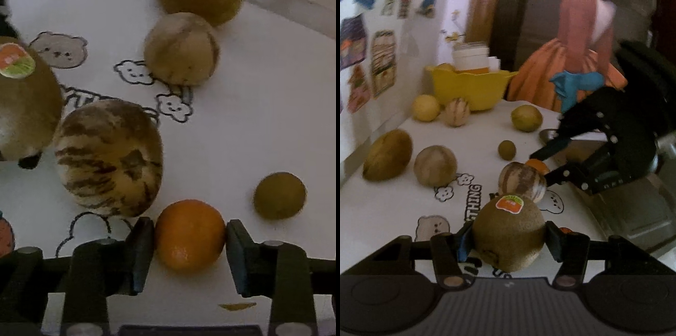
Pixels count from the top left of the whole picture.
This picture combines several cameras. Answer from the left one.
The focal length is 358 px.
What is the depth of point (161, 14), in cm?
26.6
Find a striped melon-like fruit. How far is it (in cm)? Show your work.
Position in the image: (109, 159)
Edges: (108, 99), (108, 215)
Size in the image = 215 − 99 = 116 px
Real size ≈ 4.9 cm
Distance = focal length × real size / size in the image = 358 × 4.9 / 116 = 15.1 cm
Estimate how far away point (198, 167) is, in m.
0.204
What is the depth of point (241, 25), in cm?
29.7
